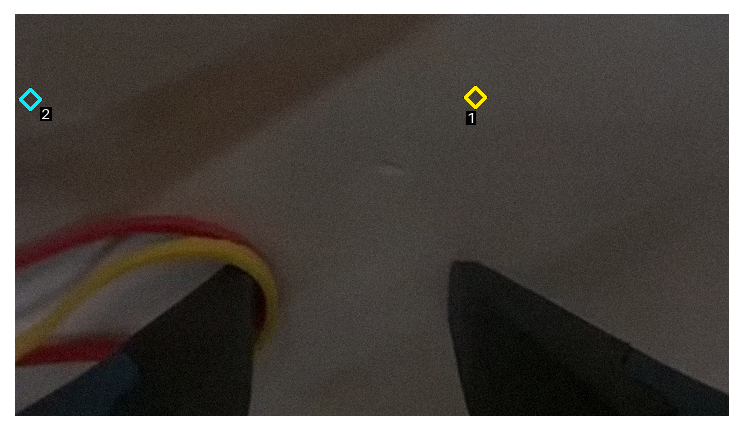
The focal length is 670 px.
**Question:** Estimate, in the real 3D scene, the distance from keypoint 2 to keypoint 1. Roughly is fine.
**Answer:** 0.06 meters

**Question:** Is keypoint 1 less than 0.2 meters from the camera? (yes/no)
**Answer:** yes

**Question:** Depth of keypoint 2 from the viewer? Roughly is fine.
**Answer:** 0.09 meters

